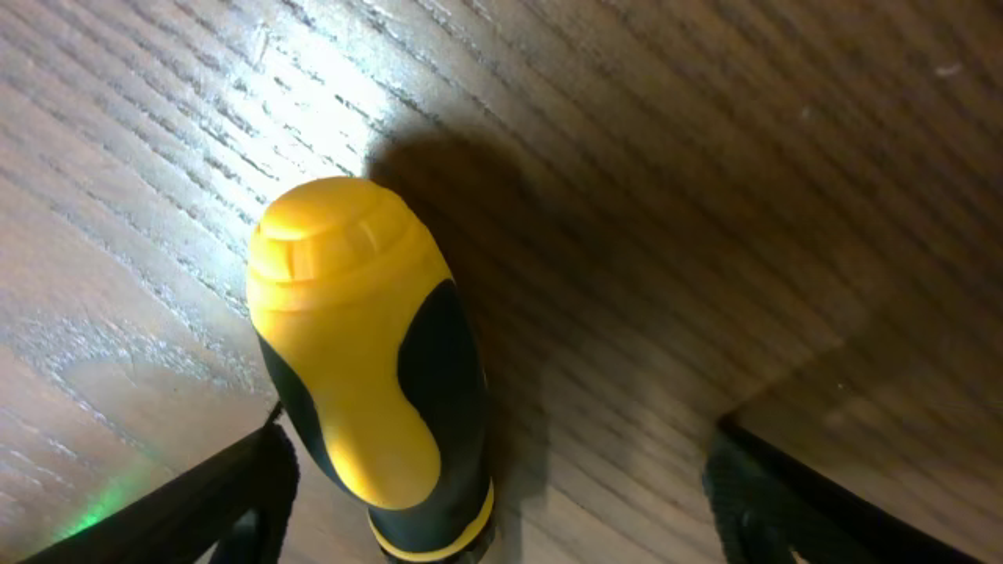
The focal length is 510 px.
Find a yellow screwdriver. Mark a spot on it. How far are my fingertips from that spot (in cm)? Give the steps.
Where the fingertips would meet: pixel (495, 466), depth ≈ 9.5 cm
Yellow screwdriver: pixel (353, 361), depth ≈ 6.3 cm
Ahead = object depth - fingertip depth = 6.3 - 9.5 = -3.2 cm
Right of the fingertips ≈ -1.8 cm
Down from the fingertips ≈ -2.5 cm
Straight-line distance = √(ahead² + right² + down²) = √((-3.2)² + (-1.8)² + (-2.5)²) = 4.4 cm
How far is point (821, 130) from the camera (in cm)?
6.6
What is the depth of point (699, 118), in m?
0.068
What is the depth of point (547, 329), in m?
0.090
